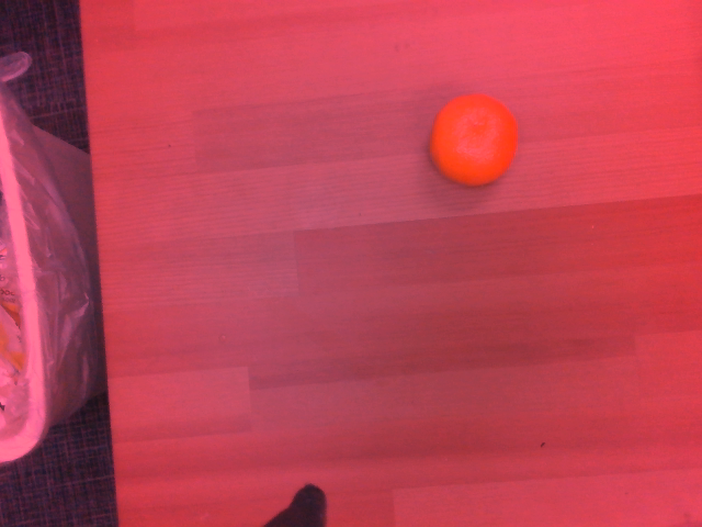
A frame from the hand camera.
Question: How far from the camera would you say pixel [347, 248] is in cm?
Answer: 43.8 cm

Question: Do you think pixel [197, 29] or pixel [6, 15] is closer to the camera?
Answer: Pixel [197, 29]

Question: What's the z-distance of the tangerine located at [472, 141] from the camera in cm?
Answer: 39.6 cm

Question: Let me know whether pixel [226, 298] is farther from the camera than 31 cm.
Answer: Yes

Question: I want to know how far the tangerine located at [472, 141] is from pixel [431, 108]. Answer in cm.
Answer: 5.6 cm

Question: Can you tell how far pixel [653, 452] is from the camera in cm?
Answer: 42.5 cm

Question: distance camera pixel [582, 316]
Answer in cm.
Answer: 43.0 cm

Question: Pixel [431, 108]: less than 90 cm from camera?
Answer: Yes

